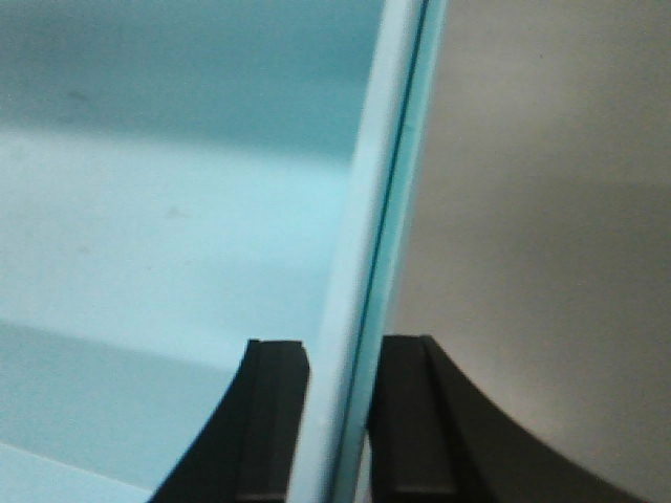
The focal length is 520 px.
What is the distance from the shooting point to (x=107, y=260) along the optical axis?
0.23 metres

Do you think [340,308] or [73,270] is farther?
[73,270]

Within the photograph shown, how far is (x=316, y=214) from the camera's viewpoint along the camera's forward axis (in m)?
0.23

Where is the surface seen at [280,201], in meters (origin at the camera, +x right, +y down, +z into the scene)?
(-0.024, -0.015, 0.225)

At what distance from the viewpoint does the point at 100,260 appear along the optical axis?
228mm

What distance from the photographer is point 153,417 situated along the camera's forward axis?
0.23m

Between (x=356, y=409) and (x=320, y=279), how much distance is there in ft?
0.44

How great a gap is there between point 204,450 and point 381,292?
0.06 meters

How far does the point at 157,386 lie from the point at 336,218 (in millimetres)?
109

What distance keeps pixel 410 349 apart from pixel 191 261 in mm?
142

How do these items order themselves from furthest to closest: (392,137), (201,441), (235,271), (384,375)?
(235,271) → (392,137) → (384,375) → (201,441)

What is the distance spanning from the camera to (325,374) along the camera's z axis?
0.10 m

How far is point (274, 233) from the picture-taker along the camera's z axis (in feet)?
0.73

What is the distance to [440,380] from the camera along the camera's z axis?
0.303 feet

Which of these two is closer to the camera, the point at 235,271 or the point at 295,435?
the point at 295,435

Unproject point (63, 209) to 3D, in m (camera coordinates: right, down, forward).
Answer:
(-0.116, -0.011, 0.224)

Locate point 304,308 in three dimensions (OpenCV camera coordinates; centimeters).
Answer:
(-1.4, 3.4, 23.7)

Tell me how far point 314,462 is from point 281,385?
21 millimetres

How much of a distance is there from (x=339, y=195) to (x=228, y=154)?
5.2 cm

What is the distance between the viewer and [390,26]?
0.13m

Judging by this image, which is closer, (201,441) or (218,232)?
(201,441)

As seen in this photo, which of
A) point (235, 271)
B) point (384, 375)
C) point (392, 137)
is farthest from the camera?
point (235, 271)

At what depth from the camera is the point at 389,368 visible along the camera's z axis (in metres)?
0.10
